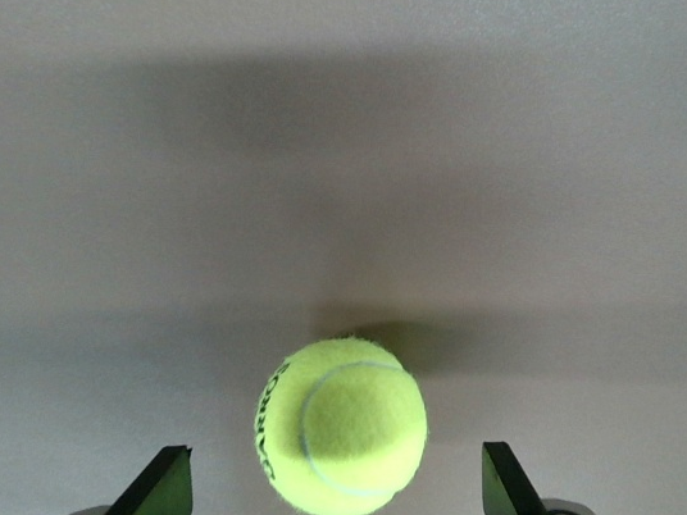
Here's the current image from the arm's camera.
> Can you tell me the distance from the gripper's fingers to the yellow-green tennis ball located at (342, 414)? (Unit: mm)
12mm
